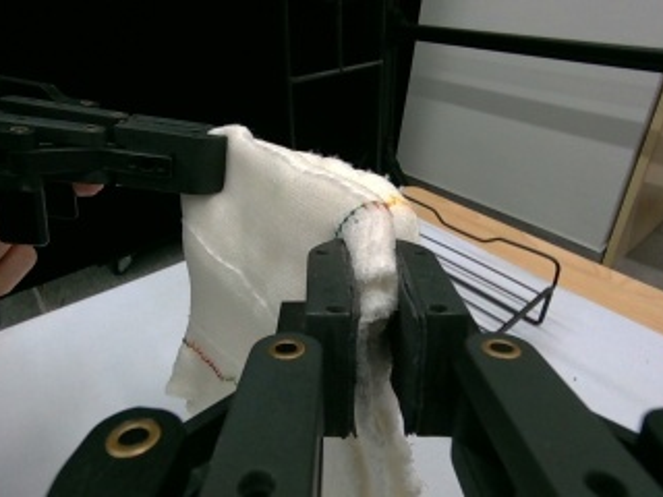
nearer item, pixel <336, 226> vs pixel <587, 156>: pixel <336, 226>
camera distance pixel <411, 164> minus pixel <628, 417>: 157.5 centimetres
est. distance pixel <336, 226> to pixel <587, 156>: 145.0 centimetres
pixel <436, 460> distance from lens: 28.7 centimetres
pixel <458, 71> camera range: 155.7 centimetres
pixel <36, 108> camera range: 17.2 centimetres
distance between pixel <36, 108> and pixel <628, 417>: 38.6 centimetres
